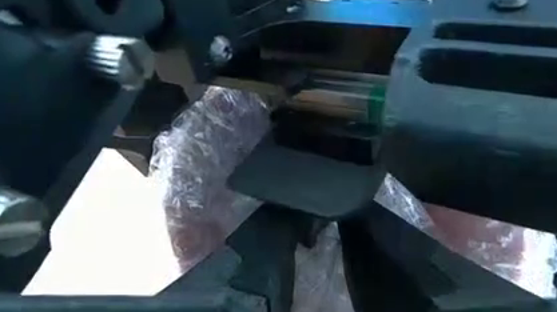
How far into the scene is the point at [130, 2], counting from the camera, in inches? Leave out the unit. 2.9
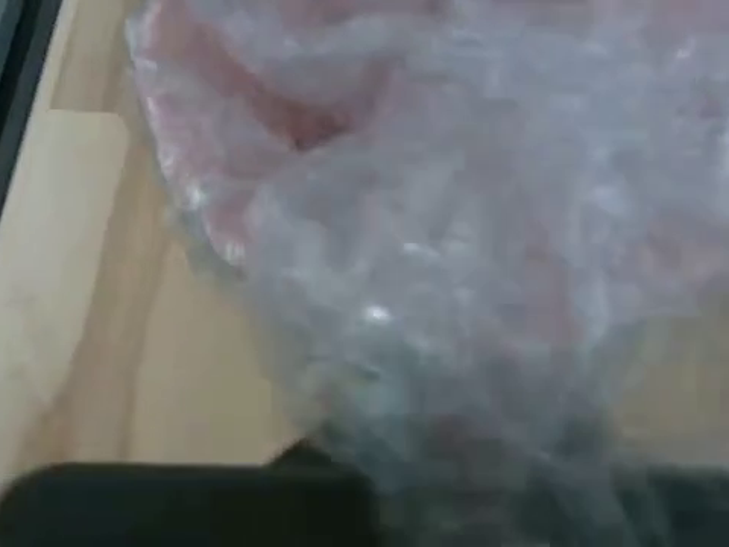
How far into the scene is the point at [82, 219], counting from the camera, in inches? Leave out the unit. 6.4
